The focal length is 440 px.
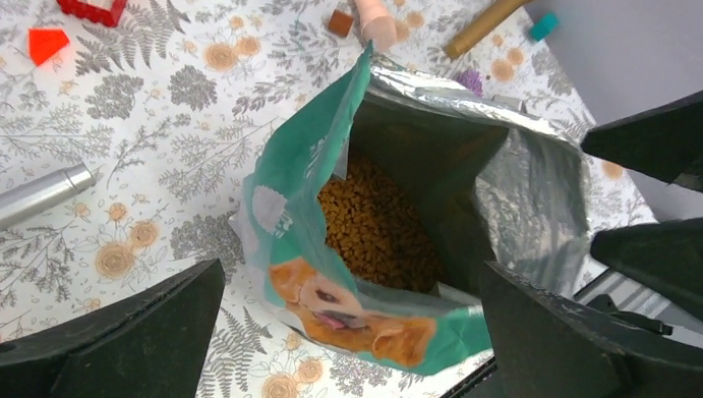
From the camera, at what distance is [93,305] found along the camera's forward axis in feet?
1.54

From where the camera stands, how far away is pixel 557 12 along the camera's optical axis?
0.74 m

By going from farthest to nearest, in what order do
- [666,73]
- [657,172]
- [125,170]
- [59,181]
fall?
[666,73] → [125,170] → [59,181] → [657,172]

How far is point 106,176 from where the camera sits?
509mm

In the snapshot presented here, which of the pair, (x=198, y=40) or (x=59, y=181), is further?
(x=198, y=40)

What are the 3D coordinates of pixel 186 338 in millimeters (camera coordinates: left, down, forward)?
(44, 38, 117)

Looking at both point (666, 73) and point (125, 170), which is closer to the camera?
point (125, 170)

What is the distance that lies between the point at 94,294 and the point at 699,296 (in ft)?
1.71

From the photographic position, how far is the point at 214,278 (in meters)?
0.14

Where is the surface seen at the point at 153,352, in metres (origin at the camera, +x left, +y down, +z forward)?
(0.045, 0.035, 0.097)

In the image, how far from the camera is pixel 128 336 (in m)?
0.09

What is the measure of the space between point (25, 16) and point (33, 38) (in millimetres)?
52

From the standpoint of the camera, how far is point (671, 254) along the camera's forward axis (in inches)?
5.98

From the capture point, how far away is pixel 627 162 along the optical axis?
0.23 meters

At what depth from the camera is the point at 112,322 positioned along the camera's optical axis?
0.09 metres

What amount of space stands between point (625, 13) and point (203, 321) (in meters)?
0.76

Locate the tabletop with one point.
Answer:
(177,119)

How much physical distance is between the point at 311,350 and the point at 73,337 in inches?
18.11
